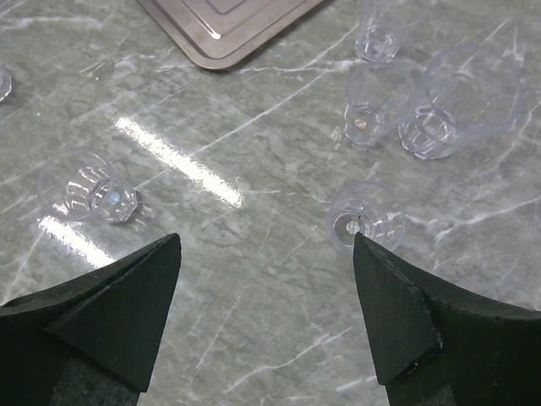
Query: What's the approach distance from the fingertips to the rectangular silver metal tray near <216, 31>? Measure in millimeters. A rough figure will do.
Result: 321 millimeters
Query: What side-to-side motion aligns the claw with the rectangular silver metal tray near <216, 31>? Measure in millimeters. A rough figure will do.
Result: left 68 millimeters
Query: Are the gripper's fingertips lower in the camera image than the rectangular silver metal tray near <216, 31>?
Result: yes
